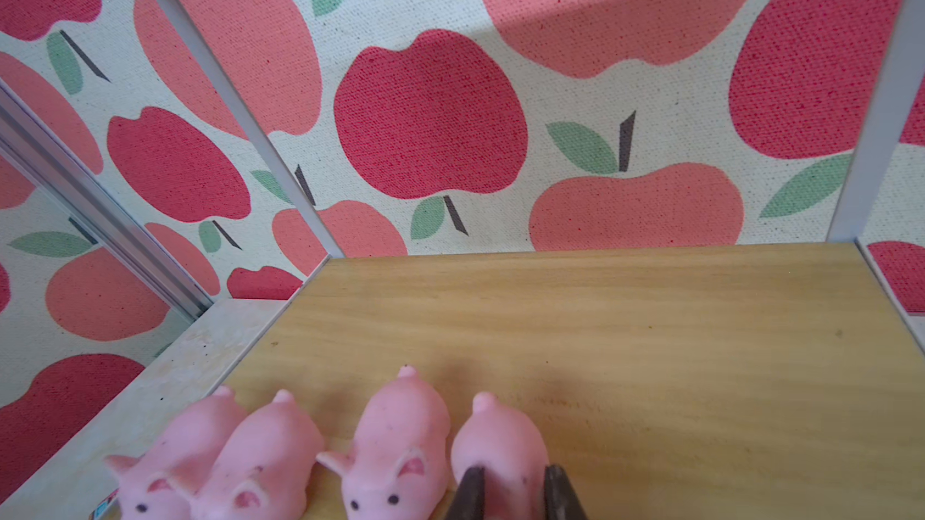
In the left-right direction, the pink pig at pixel column 183, row 452 is displaced from the claw by 11.4 cm left.
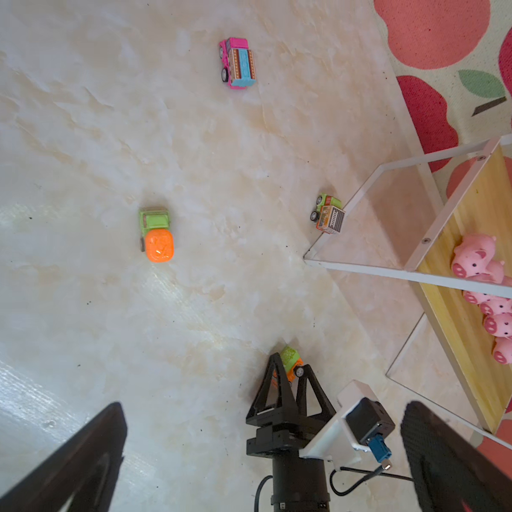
In the left-right direction, the pink-and-blue truck is displaced from the claw by 2.6 cm left.
